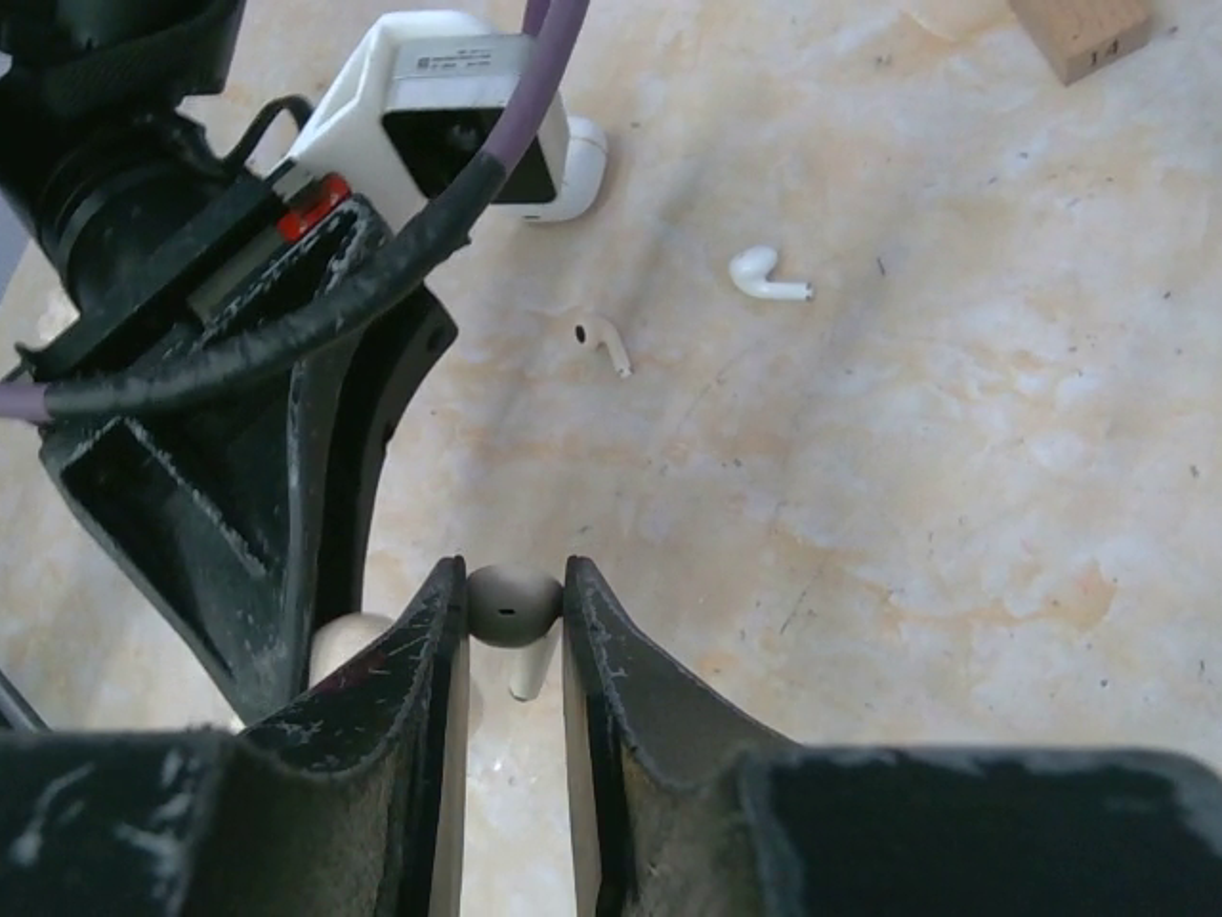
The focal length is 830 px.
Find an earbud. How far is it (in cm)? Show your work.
Location: (596, 333)
Edges: (576, 318), (631, 362)
Apparent span = sqrt((631 - 576)^2 + (362 - 318)^2) = 70 px
Actual span: about 2.8 cm
Distance = focal length * actual span / apparent span = 830 * 2.8 / 70 = 33.2 cm
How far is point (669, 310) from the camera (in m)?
0.327
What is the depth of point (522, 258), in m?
0.369
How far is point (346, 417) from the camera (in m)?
0.224
